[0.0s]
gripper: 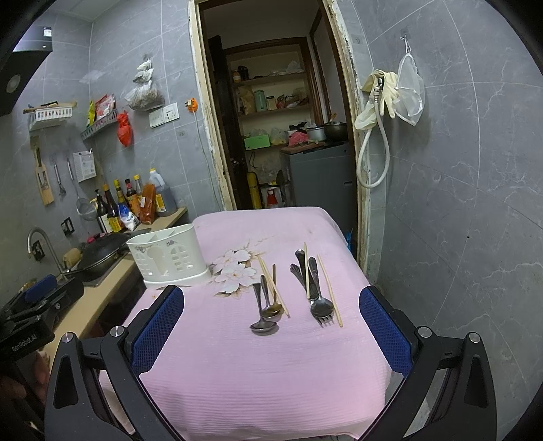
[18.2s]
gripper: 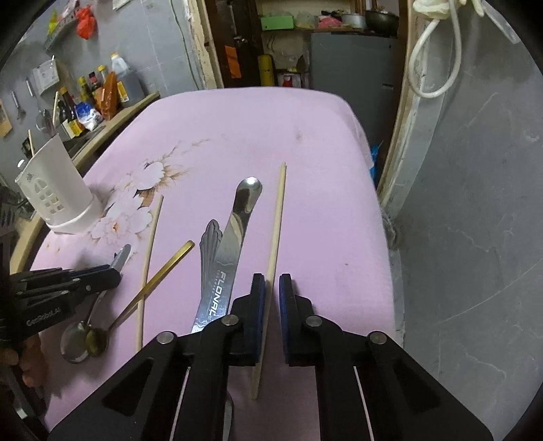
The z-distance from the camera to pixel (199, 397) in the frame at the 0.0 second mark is 199 mm.
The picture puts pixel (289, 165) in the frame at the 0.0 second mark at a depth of 1338 mm.
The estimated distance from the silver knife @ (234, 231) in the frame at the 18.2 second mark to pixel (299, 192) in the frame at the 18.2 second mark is 64 mm.
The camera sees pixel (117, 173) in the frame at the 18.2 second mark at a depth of 262 mm.
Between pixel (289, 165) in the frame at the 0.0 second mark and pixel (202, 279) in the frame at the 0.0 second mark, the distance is 1072 mm.
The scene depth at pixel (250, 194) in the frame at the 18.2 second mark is 182 mm.
